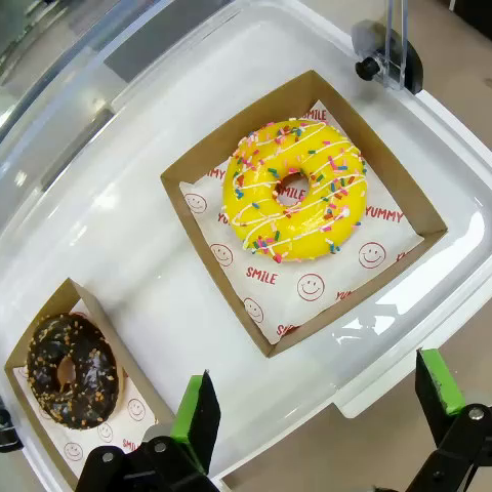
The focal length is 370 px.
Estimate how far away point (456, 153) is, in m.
0.22
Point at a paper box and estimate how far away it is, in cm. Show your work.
Pixel: (295, 96)
Edges: (233, 117), (362, 300)
Apparent size = sqrt((362 - 233)^2 + (300 - 117)^2) = 224 px
Actual size ≈ 14.5 cm
Distance = focal length * actual size / apparent size = 370 * 14.5 / 224 = 24.0 cm
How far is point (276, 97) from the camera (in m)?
0.23
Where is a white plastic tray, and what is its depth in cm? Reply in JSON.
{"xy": [104, 230], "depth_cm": 27.1}
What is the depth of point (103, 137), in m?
0.28
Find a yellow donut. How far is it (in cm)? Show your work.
Pixel: (309, 230)
Edges: (223, 190), (365, 190)
Apparent size = 365 - 223 = 142 px
Actual size ≈ 8.7 cm
Distance = focal length * actual size / apparent size = 370 * 8.7 / 142 = 22.7 cm
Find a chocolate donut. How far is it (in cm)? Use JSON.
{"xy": [79, 400], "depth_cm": 22.3}
